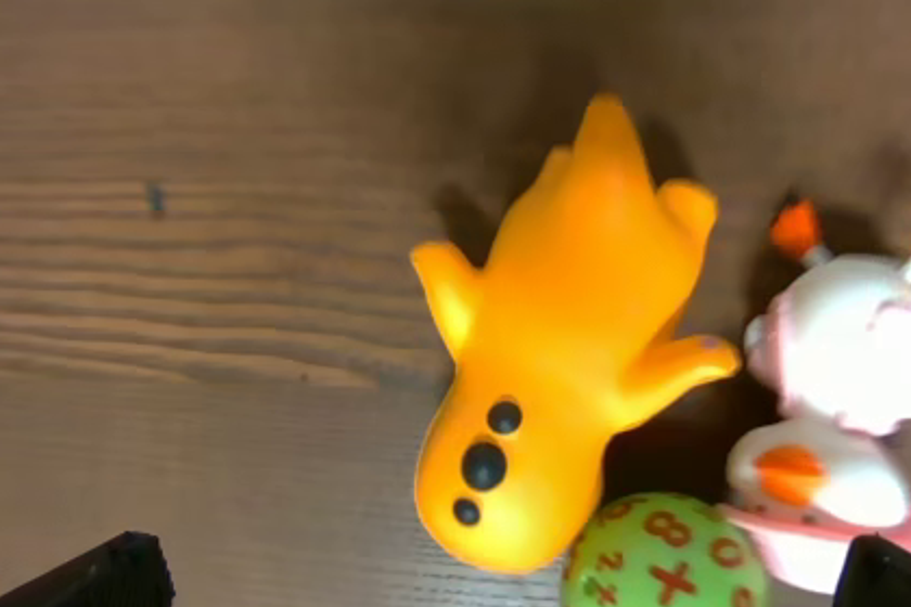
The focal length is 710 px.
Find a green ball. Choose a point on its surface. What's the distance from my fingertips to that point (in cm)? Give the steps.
Where the fingertips would meet: pixel (482, 574), depth ~ 9.5 cm
Green ball: pixel (664, 582), depth ~ 20.1 cm
Forward = object depth - fingertip depth = 20.1 - 9.5 = 10.6 cm
Right of the fingertips ~ 5.1 cm
Down from the fingertips ~ 4.0 cm
Straight-line distance = sqrt(forward**2 + right**2 + down**2) = sqrt(10.6**2 + 5.1**2 + 4.0**2) = 12.4 cm
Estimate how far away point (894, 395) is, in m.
0.208
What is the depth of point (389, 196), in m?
0.274
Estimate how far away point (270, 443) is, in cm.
28.0
